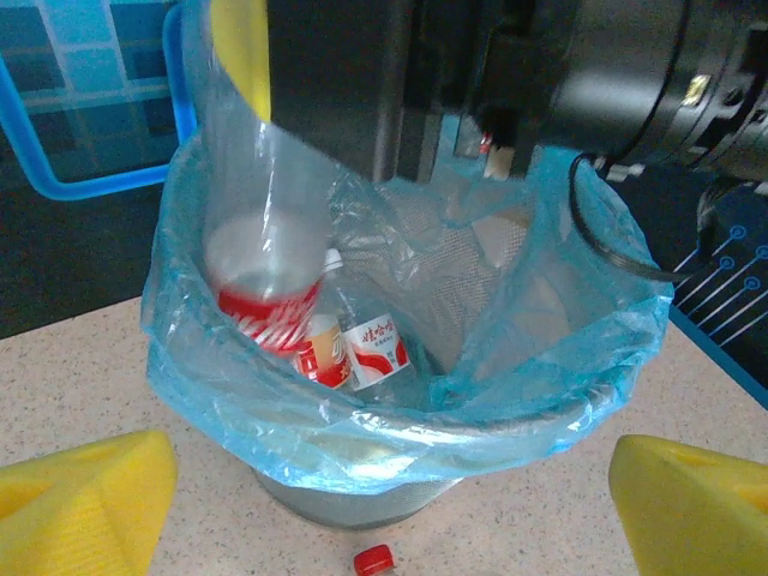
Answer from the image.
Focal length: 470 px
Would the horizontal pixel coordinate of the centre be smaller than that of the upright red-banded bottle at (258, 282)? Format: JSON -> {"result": "no"}
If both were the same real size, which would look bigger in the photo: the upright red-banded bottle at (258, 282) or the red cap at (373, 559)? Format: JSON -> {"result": "the upright red-banded bottle"}
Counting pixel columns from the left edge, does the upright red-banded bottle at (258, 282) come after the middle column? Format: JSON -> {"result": "no"}
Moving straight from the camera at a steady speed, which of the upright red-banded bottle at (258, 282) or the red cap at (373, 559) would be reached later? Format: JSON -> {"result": "the red cap"}
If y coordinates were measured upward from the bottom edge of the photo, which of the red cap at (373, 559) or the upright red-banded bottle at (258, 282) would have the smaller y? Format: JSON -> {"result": "the red cap"}
